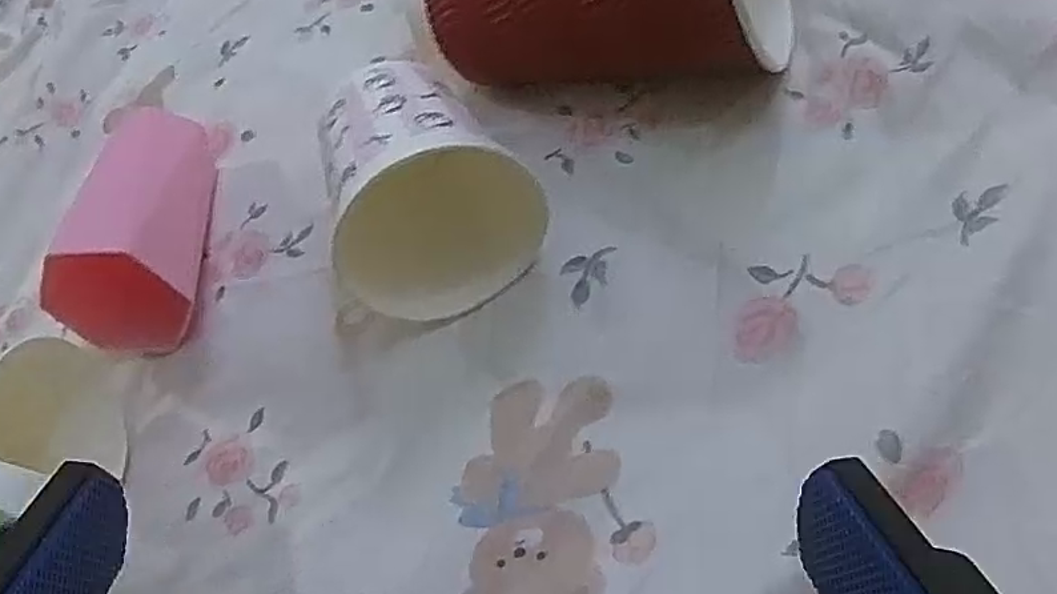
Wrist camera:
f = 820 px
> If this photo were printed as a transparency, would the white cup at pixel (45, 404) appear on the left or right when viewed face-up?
left
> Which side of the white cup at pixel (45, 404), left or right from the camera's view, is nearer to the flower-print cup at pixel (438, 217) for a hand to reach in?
right
